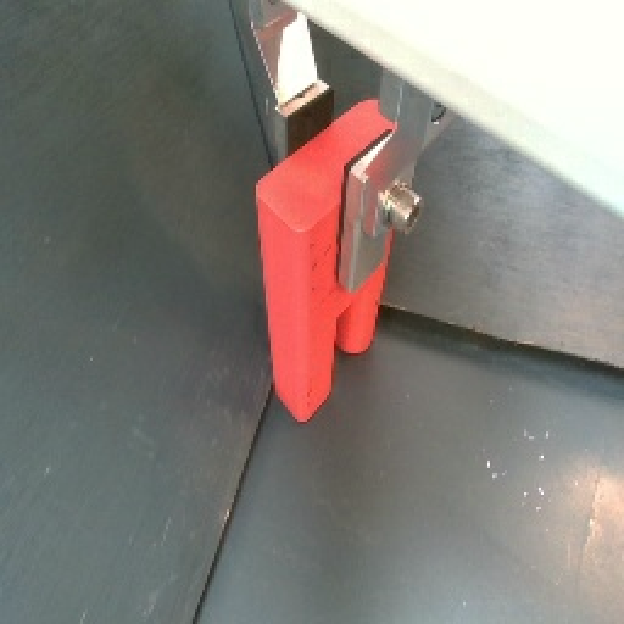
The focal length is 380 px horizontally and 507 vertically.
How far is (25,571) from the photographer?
0.118m

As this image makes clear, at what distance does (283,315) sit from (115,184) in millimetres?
84

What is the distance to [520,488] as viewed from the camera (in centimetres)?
17.2

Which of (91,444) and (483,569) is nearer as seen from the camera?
(91,444)

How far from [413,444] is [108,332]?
141 millimetres

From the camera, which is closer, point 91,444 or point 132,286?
point 91,444

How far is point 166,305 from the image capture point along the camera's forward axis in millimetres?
166

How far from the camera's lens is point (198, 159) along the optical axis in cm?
19.2

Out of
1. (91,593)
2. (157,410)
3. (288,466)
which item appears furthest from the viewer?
(288,466)

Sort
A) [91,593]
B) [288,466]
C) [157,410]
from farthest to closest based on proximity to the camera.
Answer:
[288,466] → [157,410] → [91,593]

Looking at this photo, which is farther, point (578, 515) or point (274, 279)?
point (578, 515)

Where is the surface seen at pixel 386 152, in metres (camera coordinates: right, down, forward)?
(0.024, -0.036, 0.112)

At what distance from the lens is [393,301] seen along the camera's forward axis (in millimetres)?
214

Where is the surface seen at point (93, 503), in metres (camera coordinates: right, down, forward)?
(-0.075, 0.050, 0.134)

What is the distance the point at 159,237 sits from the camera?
170 mm

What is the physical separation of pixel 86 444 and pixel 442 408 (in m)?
0.159

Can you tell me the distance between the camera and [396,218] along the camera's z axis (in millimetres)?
117

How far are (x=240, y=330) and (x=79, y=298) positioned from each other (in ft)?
0.233

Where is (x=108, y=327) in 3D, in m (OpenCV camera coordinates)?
(-0.077, 0.004, 0.149)

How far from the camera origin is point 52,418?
0.131m

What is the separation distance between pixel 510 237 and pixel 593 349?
0.188 feet

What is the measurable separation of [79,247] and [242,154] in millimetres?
97

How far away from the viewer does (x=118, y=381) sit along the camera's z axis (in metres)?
0.147
